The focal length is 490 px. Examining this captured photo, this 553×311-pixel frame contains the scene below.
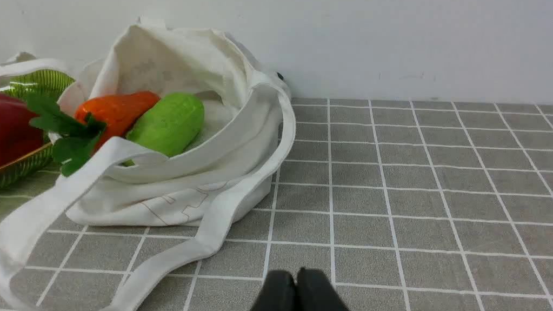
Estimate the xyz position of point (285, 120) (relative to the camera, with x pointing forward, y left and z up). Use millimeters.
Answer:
(392, -7, 28)

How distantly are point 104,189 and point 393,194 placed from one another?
0.799 feet

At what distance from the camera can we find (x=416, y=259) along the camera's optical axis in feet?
1.21

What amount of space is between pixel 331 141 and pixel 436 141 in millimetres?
110

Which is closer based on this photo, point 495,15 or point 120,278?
point 120,278

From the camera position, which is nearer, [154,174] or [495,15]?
[154,174]

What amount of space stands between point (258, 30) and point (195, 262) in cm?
28.9

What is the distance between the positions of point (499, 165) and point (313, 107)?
204mm

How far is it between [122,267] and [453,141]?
352 millimetres

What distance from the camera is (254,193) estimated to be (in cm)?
40.3

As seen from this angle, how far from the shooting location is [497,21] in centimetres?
52.9

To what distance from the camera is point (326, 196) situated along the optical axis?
1.406 ft

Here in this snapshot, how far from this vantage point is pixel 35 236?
10.89 inches

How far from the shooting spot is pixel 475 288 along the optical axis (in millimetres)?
107

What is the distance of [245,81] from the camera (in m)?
0.46

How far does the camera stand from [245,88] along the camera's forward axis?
1.488 feet

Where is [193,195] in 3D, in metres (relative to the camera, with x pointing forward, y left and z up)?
(0.391, 0.066, -0.032)

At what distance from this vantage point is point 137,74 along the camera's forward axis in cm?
48.4

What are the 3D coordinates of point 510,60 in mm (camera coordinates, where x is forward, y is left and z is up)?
(557, -260, 105)

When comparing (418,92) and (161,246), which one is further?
(418,92)

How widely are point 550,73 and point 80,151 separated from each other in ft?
1.66
